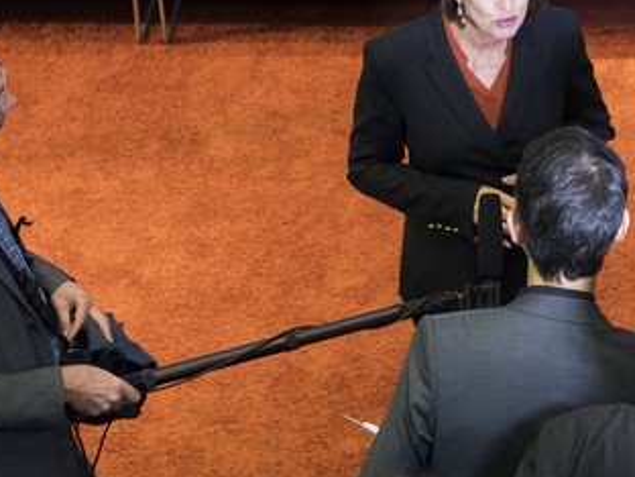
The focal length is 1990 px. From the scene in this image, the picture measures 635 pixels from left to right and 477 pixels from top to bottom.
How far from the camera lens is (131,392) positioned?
3713 mm

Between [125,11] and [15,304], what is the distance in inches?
130

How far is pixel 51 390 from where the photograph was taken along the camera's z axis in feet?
11.8

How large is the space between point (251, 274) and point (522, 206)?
8.00 feet

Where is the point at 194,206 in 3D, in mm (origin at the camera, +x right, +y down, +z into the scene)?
(-355, -91, 5808)

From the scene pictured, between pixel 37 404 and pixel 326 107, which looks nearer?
pixel 37 404

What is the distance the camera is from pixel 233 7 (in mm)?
6774

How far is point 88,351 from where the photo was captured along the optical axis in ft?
12.6

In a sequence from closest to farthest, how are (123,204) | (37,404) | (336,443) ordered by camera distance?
(37,404) < (336,443) < (123,204)

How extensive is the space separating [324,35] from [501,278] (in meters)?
2.55

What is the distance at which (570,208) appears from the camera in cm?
306

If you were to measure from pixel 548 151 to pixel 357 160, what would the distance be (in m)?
1.07

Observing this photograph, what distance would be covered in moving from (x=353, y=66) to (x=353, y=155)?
219cm

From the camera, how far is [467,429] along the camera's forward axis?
3.12m

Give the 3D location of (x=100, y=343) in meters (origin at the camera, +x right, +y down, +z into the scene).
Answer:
(-0.41, 0.20, 3.85)

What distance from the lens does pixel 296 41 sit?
654 centimetres

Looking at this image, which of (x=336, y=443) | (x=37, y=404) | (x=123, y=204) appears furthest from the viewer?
(x=123, y=204)

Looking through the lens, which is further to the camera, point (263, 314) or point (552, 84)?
point (263, 314)

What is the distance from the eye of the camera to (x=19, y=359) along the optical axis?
3.64 meters

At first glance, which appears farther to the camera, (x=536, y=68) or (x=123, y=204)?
(x=123, y=204)

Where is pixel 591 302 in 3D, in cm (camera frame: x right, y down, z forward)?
(43, 10, 310)

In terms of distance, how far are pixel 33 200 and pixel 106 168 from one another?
253 millimetres

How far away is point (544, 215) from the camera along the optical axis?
10.1ft
